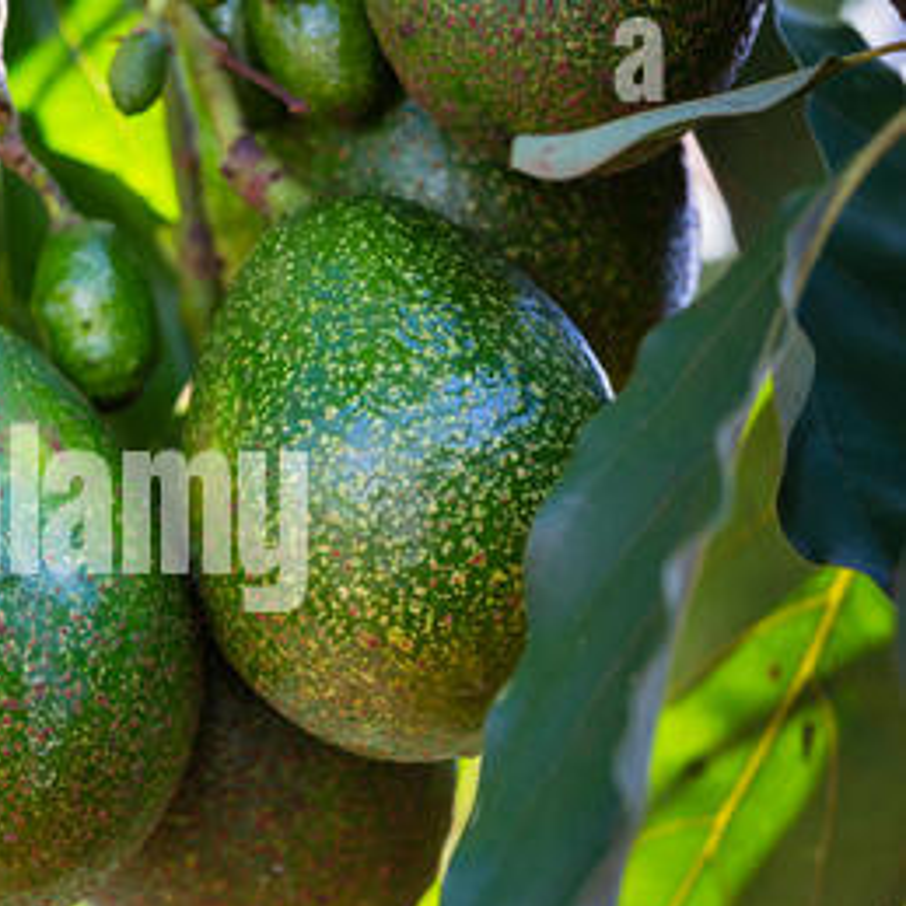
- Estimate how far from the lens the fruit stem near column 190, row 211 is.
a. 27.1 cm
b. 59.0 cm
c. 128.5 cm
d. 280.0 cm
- b
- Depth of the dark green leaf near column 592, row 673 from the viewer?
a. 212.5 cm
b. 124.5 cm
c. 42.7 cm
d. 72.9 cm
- c
